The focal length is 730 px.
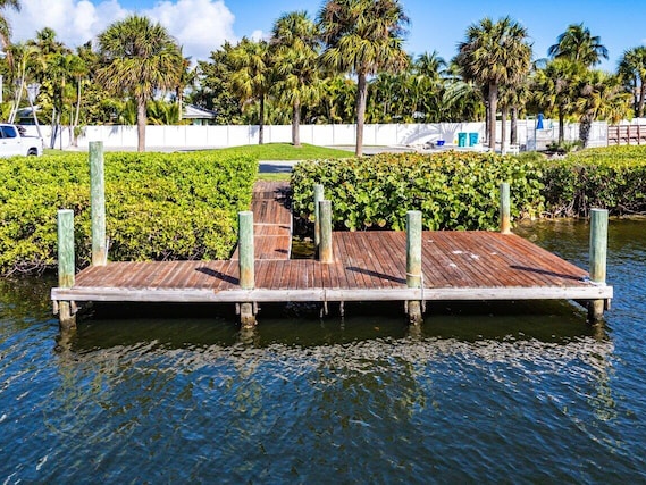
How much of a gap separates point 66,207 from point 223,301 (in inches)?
225

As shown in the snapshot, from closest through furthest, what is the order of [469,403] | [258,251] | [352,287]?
[469,403] < [352,287] < [258,251]

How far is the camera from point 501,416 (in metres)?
7.55

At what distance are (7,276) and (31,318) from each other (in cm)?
283

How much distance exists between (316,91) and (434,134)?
1915cm

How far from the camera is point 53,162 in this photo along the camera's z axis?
1795 cm

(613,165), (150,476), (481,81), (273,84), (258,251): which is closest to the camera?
(150,476)

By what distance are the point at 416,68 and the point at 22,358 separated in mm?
56436

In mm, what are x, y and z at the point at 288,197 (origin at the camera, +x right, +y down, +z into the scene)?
(-896, -1193, 19242)

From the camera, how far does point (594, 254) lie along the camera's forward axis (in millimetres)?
10344

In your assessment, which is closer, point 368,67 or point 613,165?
point 613,165

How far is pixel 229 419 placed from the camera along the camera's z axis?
24.6ft

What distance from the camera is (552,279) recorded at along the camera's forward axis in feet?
34.8

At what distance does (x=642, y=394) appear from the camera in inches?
319

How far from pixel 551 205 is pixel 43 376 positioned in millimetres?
16463

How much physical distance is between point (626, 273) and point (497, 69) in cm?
2072

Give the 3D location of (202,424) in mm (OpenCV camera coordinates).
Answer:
(-1218, 1838, 7402)

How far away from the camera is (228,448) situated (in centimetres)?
692

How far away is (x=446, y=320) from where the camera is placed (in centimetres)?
1066

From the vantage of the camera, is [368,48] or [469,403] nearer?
[469,403]

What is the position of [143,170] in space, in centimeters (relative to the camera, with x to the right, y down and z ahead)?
(-465, -186, 1895)

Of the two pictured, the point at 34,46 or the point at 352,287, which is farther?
the point at 34,46

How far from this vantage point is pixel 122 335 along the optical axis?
10121 millimetres
